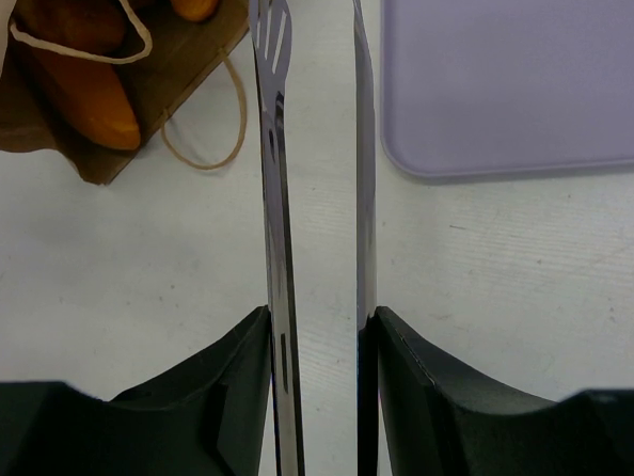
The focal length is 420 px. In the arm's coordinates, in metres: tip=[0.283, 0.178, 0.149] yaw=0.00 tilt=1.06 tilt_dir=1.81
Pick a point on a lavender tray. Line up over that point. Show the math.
Lavender tray: pixel (508, 77)
Where the gripper would land: (405, 298)
Error right in the image ≈ 0.070 m
Error up in the image ≈ 0.139 m
Image right, in the arm's axes = (cos(yaw), sin(yaw)) = (cos(0.00), sin(0.00)) = (1.000, 0.000)
Image up, in the arm's axes = (-sin(yaw), cos(yaw)) = (0.000, 1.000)
Move = error right × image right + error up × image up = 0.070 × (1.000, 0.000) + 0.139 × (0.000, 1.000) = (0.070, 0.139) m
Goal = tip + move = (0.283, 0.178) + (0.070, 0.139) = (0.353, 0.317) m
Distance to move = √(0.070² + 0.139²) = 0.156 m
Lined up before the move (within 0.02 m)? 0.156 ≥ 0.02, so no
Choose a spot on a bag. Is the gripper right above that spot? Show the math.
Bag: pixel (20, 123)
Where the gripper would land: (405, 298)
Error right in the image ≈ -0.278 m
Error up in the image ≈ 0.134 m
Image right, in the arm's axes = (cos(yaw), sin(yaw)) = (cos(0.00), sin(0.00)) = (1.000, 0.000)
Image up, in the arm's axes = (-sin(yaw), cos(yaw)) = (0.000, 1.000)
Move = error right × image right + error up × image up = -0.278 × (1.000, 0.000) + 0.134 × (0.000, 1.000) = (-0.278, 0.134) m
Goal = tip + move = (0.283, 0.178) + (-0.278, 0.134) = (0.005, 0.312) m
Distance to move = √((-0.278)² + 0.134²) = 0.309 m
Lined up (within 0.02 m)? 0.309 ≥ 0.02, so no
